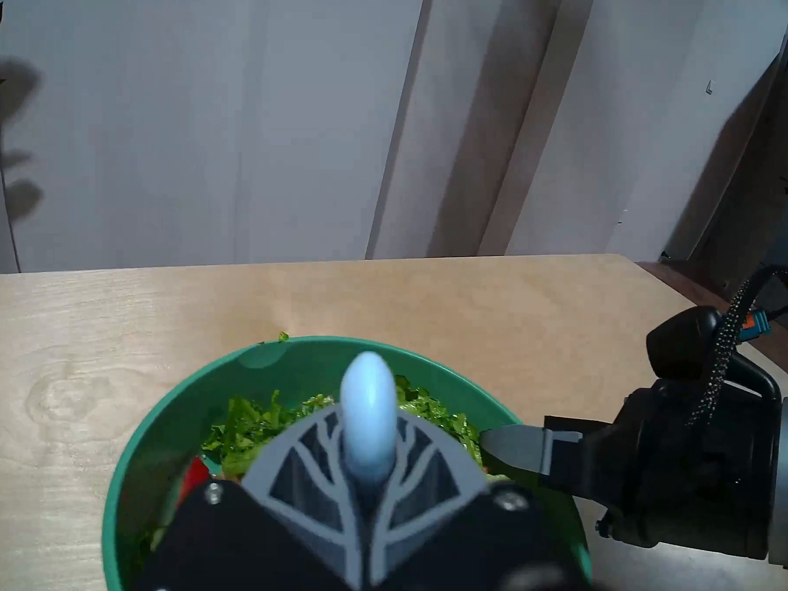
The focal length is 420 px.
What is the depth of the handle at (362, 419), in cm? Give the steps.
True span ~ 1.3 cm
Endpoints: (342, 422), (397, 416)
Span in pixels = sqrt((397 - 342)**2 + (422 - 416)**2) = 55 px
Distance from the camera = focal length * true span / span in pixels = 420 * 1.3 / 55 = 9.9 cm
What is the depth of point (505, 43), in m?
1.736
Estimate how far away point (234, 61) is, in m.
1.332
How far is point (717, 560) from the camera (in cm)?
27.8
